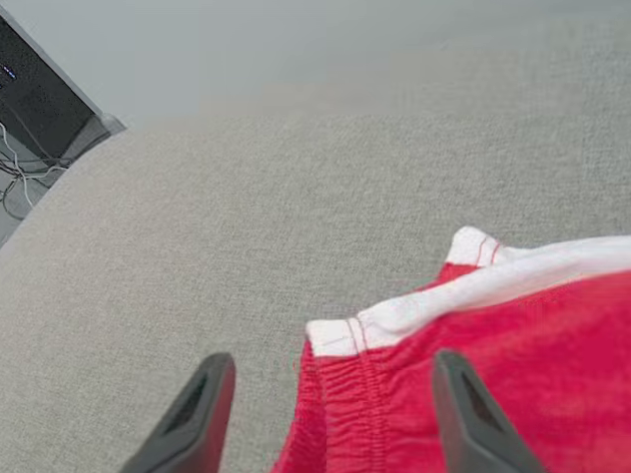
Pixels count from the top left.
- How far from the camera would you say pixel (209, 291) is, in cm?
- 30 cm.
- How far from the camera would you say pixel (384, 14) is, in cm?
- 67 cm.
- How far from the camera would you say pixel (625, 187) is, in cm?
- 19 cm.
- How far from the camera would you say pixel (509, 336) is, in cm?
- 17 cm.
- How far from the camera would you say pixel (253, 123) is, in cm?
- 44 cm.
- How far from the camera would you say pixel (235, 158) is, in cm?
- 41 cm.
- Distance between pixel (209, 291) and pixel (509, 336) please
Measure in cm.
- 18 cm.
